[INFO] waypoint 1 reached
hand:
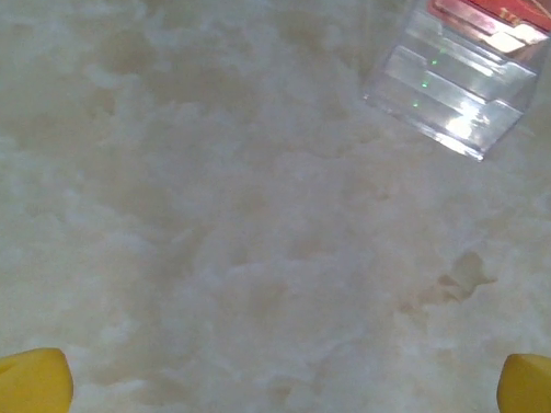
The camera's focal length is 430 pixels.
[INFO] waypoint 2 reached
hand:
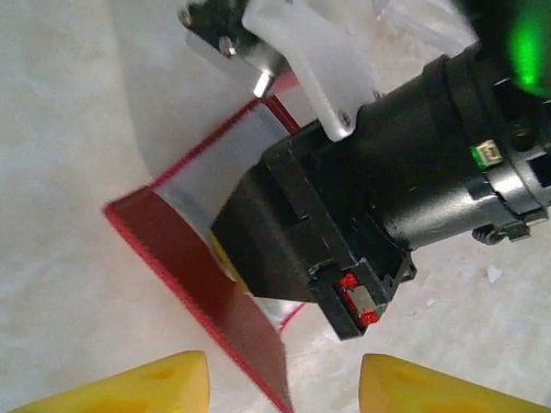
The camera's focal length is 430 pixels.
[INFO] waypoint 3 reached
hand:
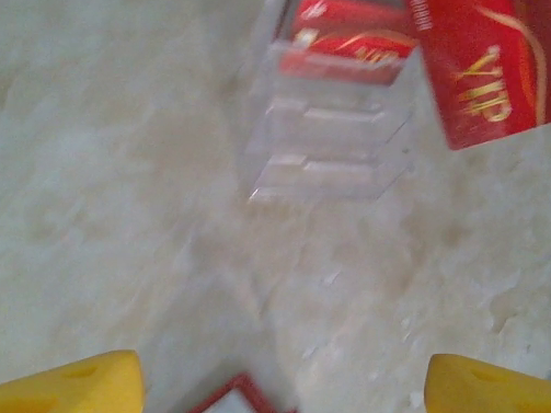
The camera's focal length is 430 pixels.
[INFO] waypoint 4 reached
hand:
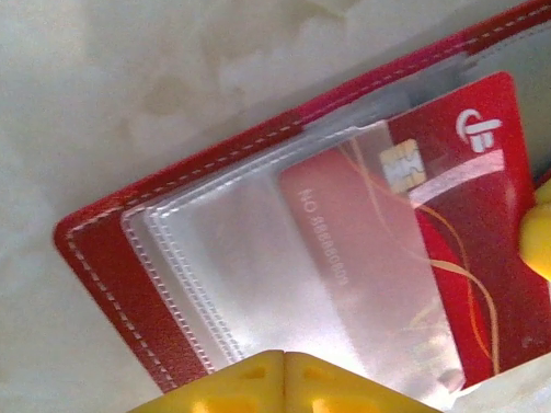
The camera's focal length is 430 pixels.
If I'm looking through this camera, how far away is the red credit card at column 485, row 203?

10 centimetres

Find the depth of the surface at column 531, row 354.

12 centimetres

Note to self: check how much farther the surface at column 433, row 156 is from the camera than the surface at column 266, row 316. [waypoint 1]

7 centimetres

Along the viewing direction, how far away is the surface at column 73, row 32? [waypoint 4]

8 centimetres

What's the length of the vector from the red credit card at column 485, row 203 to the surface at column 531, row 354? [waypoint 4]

5 centimetres

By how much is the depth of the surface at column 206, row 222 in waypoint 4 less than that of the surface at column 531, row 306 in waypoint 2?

22 centimetres

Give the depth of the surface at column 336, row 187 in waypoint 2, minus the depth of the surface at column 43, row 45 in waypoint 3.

-13 centimetres

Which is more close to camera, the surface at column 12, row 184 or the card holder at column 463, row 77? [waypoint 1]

the surface at column 12, row 184

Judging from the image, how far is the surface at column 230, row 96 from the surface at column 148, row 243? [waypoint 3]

11 centimetres

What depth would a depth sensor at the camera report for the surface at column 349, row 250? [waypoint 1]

28 centimetres

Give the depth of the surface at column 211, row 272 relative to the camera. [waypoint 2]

19 centimetres

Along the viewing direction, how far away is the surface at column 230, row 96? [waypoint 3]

30 centimetres

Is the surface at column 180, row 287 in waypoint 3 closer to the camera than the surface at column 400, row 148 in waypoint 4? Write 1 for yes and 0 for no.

0

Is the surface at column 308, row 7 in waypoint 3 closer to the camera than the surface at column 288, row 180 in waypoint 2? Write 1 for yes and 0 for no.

0

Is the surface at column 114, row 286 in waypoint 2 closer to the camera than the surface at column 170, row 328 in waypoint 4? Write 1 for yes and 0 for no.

0

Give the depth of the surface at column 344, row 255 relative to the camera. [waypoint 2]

13 centimetres

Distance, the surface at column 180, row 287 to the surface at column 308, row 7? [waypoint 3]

18 centimetres

